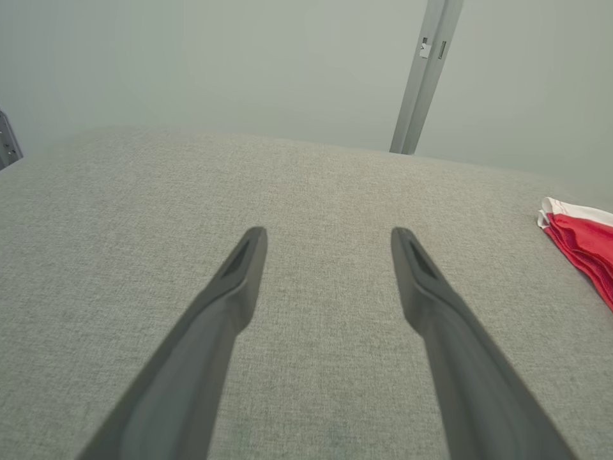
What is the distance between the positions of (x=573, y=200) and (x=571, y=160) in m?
0.414

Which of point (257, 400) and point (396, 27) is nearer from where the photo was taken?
point (257, 400)

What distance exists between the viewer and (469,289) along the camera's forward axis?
0.756 ft

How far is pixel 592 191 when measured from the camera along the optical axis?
15.26 inches

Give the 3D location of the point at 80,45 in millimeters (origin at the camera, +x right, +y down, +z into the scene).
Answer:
(-435, -355, 586)

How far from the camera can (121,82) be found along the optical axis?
627 mm

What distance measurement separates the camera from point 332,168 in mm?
355

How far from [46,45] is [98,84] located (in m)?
0.110

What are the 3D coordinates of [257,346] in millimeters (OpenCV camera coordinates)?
(-28, 68, 186)

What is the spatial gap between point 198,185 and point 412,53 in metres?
0.483

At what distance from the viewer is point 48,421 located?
0.149 metres

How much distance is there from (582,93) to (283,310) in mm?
751

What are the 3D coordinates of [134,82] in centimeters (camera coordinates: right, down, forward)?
(-34.7, -29.8, 62.5)

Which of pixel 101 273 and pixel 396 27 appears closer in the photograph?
pixel 101 273

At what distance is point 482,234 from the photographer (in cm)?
28.4

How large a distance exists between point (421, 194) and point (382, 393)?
218 millimetres

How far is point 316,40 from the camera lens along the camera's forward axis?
557mm

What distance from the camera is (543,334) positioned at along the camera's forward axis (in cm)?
20.5

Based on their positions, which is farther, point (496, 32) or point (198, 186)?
point (496, 32)

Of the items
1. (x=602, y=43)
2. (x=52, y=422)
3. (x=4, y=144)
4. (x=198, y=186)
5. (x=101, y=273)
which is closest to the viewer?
(x=52, y=422)

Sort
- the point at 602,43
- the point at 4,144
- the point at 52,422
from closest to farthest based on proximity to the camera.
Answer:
the point at 52,422, the point at 602,43, the point at 4,144

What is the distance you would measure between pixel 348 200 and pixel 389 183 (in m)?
0.064

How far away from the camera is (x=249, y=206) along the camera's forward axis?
0.284 metres
